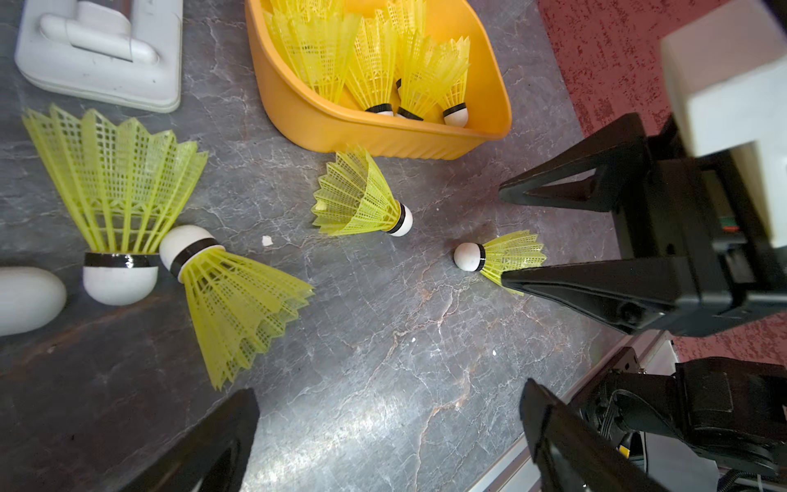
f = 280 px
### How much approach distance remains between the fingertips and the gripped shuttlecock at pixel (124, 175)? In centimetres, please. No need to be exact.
6 cm

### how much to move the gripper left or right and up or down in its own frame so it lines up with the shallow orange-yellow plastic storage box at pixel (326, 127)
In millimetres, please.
42 mm to the left, then 70 mm up

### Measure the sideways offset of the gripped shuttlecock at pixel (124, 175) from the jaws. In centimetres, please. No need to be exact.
12 cm to the left

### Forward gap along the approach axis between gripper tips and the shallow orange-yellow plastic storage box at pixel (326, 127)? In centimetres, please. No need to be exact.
14 cm

